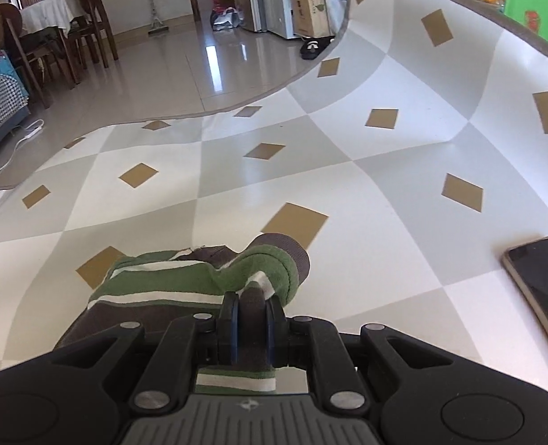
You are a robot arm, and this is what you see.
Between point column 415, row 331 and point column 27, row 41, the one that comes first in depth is point column 415, row 331.
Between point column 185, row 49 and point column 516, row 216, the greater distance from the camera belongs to point column 185, row 49.
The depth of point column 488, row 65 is twenty-nine centimetres.
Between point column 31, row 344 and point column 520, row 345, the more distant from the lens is point column 31, row 344.
